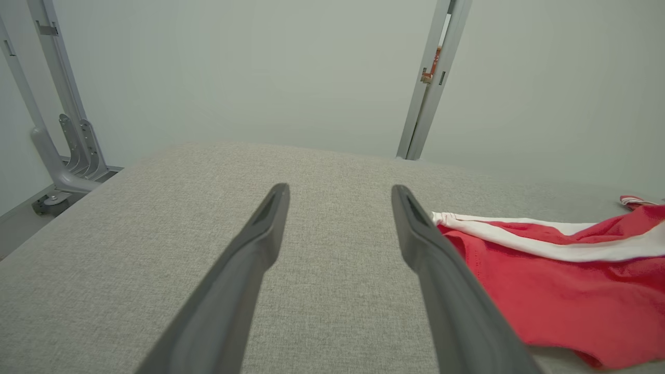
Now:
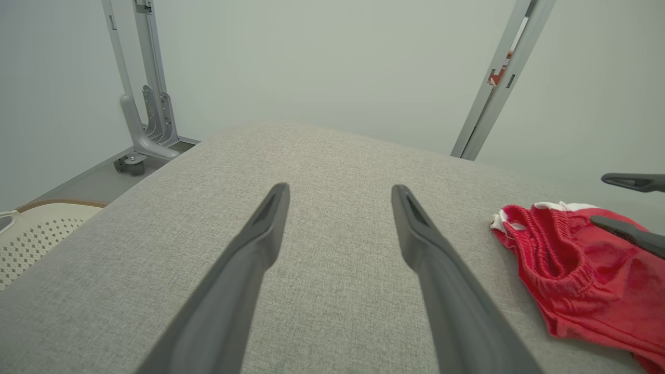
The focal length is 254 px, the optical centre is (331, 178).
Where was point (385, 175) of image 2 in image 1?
[319, 189]
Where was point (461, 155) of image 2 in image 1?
[406, 155]
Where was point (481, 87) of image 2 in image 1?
[416, 86]
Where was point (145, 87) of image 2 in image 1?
[62, 116]
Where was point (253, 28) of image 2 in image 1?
[175, 43]
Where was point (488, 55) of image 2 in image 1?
[418, 55]
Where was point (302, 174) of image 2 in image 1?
[223, 201]
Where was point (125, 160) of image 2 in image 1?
[46, 200]
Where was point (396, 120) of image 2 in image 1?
[340, 126]
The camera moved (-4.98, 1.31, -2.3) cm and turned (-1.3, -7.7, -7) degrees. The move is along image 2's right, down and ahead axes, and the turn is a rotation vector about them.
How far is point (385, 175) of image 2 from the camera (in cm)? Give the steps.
Match in image 1: (319, 189)
Lens distortion: small
Without the rotation = (319, 189) rotated by (1.3, 7.7, 7) degrees = (352, 184)
Shift in x = 352 - 385 = -33 px
Pixels from centre = 352 - 331 = 21 px
Depth = (focal length * move right - pixels from centre * move ahead) / shift = (254 * (-4.98) - 21 * (-2.3)) / (-33) = (-1264.92 - (-48.3)) / (-33) = -1216.62 / (-33) = 36.9 cm
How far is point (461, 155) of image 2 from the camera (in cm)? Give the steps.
Match in image 1: (406, 155)
Lens distortion: small
Without the rotation = (406, 155) rotated by (1.3, 7.7, 7) degrees = (448, 160)
Shift in x = 448 - 461 = -13 px
Pixels from centre = 448 - 331 = 117 px
Depth = (focal length * move right - pixels from centre * move ahead) / shift = (254 * (-4.98) - 117 * (-2.3)) / (-13) = (-1264.92 - (-269.1)) / (-13) = -995.82 / (-13) = 76.6 cm
